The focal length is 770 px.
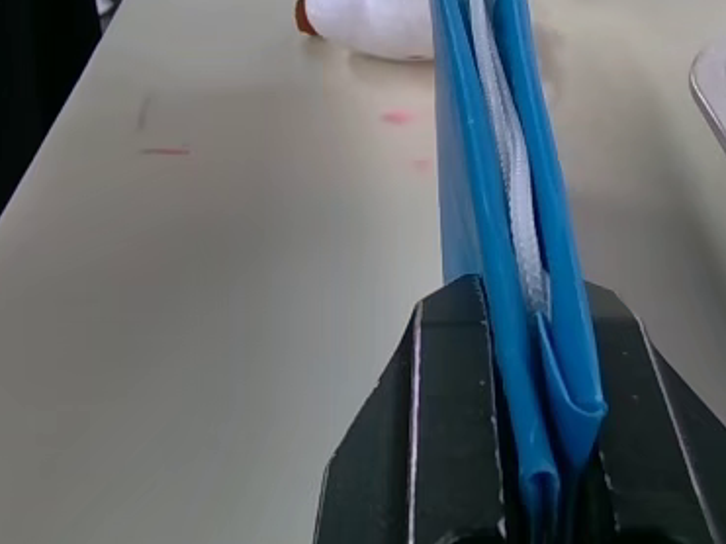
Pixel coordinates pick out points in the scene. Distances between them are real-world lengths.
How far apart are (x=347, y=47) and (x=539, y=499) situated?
0.911 ft

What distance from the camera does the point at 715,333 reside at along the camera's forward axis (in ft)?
0.636

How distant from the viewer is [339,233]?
9.36 inches

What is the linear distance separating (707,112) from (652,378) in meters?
0.178

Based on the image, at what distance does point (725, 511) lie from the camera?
0.189ft

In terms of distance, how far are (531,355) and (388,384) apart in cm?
1.3

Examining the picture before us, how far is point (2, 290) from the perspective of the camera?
229 millimetres

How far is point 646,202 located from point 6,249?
198mm

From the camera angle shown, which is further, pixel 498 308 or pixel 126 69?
pixel 126 69

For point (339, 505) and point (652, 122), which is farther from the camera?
point (652, 122)

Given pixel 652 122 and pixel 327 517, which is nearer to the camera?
pixel 327 517

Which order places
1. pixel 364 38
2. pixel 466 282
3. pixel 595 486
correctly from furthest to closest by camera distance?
1. pixel 364 38
2. pixel 466 282
3. pixel 595 486

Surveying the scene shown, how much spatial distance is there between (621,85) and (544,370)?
9.78 inches

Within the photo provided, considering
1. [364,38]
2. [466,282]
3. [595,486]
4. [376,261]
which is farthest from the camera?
[364,38]

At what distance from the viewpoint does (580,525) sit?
0.203ft

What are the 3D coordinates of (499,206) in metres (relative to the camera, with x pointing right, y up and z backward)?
(0.015, 0.007, -0.084)

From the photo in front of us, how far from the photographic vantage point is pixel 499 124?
3.70 inches

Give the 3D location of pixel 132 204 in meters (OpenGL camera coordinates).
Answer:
(-0.074, 0.022, -0.256)

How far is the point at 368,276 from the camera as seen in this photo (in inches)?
8.72

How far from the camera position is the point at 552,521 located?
0.209ft

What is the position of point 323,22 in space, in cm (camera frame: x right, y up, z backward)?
(-1.5, 9.6, -29.5)

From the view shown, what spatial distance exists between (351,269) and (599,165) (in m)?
0.095

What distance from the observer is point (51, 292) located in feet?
0.746
